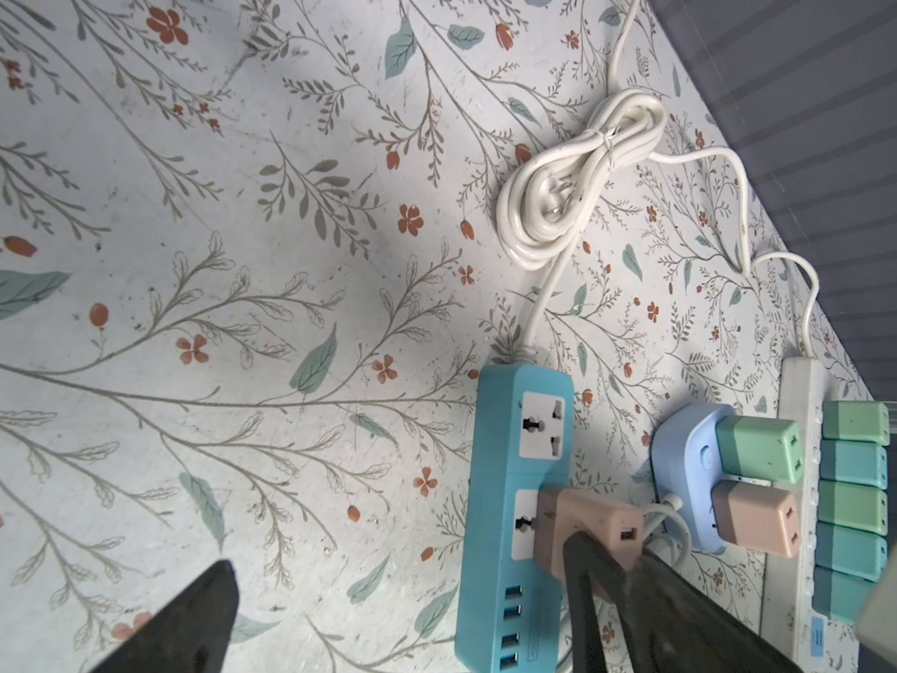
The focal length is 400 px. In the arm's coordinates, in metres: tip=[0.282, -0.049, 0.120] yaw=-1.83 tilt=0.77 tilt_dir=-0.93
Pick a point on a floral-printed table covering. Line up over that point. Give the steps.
Floral-printed table covering: pixel (196, 294)
Going straight down, the gripper lands at: (308, 495)
Error right in the image ≈ -0.050 m
Error up in the image ≈ 0.083 m
Image right, in the arm's axes = (cos(yaw), sin(yaw)) = (cos(-1.83), sin(-1.83)) = (-0.256, -0.967)
Image up, in the arm's axes = (-sin(yaw), cos(yaw)) = (0.967, -0.256)
Move = error right × image right + error up × image up = -0.050 × (-0.256, -0.967) + 0.083 × (0.967, -0.256) = (0.093, 0.027) m
Goal = tip + move = (0.282, -0.049) + (0.093, 0.027) = (0.375, -0.022) m
Distance to move = √(0.093² + 0.027²) = 0.097 m
Already lined up (within 0.02 m)? 0.097 ≥ 0.02, so no
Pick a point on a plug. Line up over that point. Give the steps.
Plug: pixel (756, 511)
Going straight down, the gripper lands at: (308, 495)
Error right in the image ≈ 0.299 m
Error up in the image ≈ -0.034 m
Image right, in the arm's axes = (cos(yaw), sin(yaw)) = (cos(-1.83), sin(-1.83)) = (-0.256, -0.967)
Image up, in the arm's axes = (-sin(yaw), cos(yaw)) = (0.967, -0.256)
Move = error right × image right + error up × image up = 0.299 × (-0.256, -0.967) + (-0.034) × (0.967, -0.256) = (-0.109, -0.280) m
Goal = tip + move = (0.282, -0.049) + (-0.109, -0.280) = (0.173, -0.329) m
Distance to move = √((-0.109)² + (-0.280)²) = 0.300 m
Already lined up (within 0.02 m)? 0.300 ≥ 0.02, so no
